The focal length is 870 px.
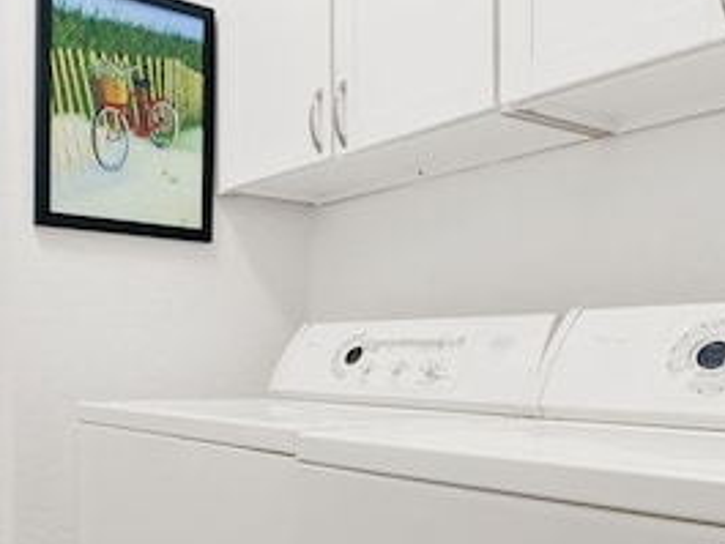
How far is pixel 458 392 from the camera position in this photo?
165 cm

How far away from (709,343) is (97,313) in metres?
1.17

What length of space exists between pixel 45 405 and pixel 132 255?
1.31 feet

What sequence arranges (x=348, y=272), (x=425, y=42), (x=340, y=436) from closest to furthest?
(x=340, y=436) → (x=425, y=42) → (x=348, y=272)

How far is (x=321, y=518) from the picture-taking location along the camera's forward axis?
1099mm

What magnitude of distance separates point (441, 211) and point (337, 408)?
20.3 inches

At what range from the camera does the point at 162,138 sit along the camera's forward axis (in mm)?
2004

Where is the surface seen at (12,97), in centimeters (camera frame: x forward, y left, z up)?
(180, 74, 38)

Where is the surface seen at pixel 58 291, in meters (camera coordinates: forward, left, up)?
(1.80, 0.65, -0.04)

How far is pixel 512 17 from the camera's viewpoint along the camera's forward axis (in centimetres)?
156

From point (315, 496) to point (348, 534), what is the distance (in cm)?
7

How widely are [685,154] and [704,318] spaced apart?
0.33m

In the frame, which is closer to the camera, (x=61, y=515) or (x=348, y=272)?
(x=61, y=515)

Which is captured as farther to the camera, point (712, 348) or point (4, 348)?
point (4, 348)

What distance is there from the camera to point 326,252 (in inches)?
88.9

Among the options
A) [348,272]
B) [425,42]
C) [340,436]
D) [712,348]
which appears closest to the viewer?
[340,436]

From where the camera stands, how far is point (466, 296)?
76.1 inches

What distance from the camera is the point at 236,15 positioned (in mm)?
2095

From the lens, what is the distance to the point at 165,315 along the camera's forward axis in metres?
1.98

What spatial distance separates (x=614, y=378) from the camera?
1475 mm

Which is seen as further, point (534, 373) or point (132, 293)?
point (132, 293)

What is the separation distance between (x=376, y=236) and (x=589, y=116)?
0.63 m

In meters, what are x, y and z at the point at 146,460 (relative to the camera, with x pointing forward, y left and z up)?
(1.44, 0.37, -0.32)
